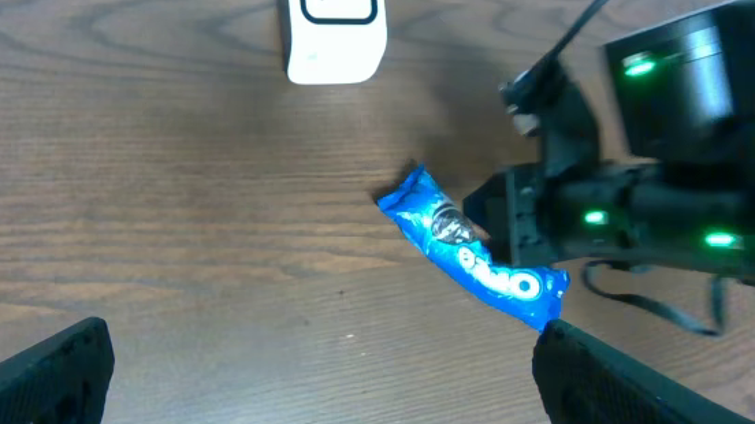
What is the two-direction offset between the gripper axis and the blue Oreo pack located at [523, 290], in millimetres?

174 mm right, then 175 mm down

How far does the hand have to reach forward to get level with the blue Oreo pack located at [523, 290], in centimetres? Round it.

23 cm

